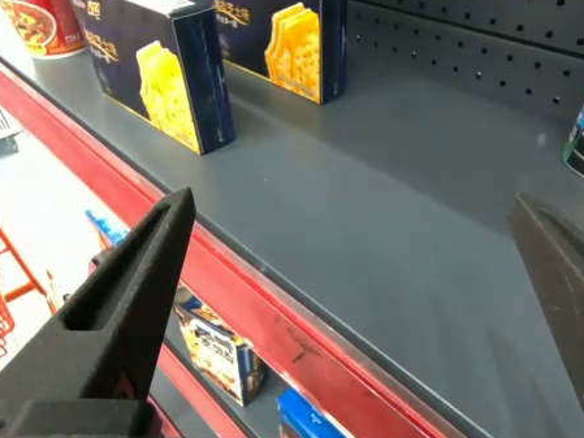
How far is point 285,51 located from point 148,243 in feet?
1.185

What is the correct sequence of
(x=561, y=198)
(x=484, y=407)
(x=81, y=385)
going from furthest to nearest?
(x=561, y=198) → (x=484, y=407) → (x=81, y=385)

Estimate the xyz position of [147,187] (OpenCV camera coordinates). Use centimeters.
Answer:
(-11.3, -2.5, 34.5)

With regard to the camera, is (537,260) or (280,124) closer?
(537,260)

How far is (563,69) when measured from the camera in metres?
0.385

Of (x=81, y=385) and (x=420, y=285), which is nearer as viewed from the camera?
(x=81, y=385)

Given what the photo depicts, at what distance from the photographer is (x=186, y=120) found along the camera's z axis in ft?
1.131

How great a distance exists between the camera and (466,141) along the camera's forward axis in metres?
0.349

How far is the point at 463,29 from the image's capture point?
43.3 centimetres

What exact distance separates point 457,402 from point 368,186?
0.164 meters

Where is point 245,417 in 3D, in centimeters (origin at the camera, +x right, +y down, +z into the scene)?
(-6.5, 27.8, 60.4)

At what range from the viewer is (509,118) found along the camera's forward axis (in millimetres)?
369

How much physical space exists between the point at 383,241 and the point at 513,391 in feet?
0.373

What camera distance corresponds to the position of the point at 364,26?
514 mm

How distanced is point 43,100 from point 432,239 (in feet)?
1.336

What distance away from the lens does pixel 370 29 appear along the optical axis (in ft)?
1.680

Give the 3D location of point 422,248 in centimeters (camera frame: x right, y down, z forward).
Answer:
(8.3, 1.9, 26.9)

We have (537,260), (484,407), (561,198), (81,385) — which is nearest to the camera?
(81,385)

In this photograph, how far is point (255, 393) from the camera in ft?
2.018

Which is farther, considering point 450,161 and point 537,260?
point 450,161

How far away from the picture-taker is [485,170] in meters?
0.319

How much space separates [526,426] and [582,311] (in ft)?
0.435

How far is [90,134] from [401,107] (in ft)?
0.953
